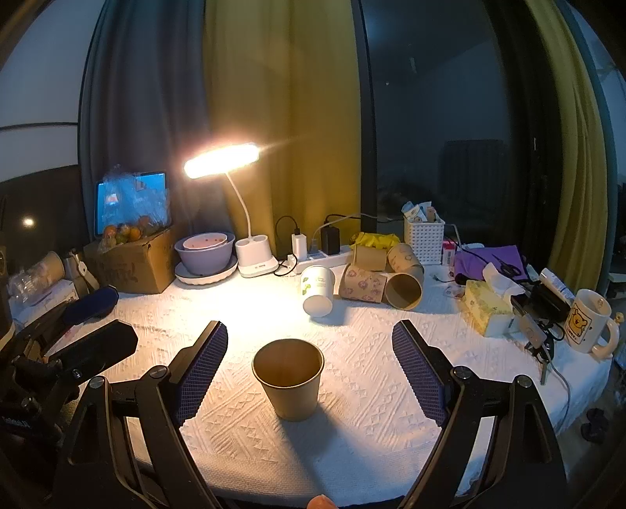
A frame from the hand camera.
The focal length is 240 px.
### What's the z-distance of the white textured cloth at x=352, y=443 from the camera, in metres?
~0.198 metres

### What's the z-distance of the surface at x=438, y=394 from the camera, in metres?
~0.063 metres

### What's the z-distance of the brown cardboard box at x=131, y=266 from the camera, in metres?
~0.463 metres

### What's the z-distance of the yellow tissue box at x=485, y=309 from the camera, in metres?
~0.314 metres

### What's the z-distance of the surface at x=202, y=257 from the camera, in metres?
~0.533 metres

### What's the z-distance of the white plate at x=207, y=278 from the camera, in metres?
~0.533 metres

